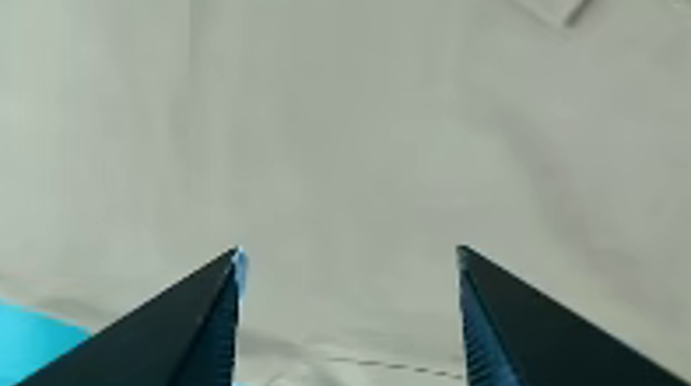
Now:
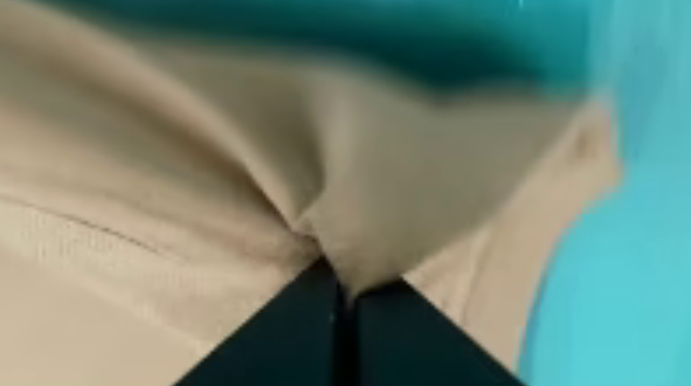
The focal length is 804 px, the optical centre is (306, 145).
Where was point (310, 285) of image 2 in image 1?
on the gripper
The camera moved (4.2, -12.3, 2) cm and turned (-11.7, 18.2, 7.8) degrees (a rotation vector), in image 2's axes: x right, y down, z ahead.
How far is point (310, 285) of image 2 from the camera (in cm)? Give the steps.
Match in image 1: it moves with the camera, so can't triangulate
Estimated depth: about 14.4 cm
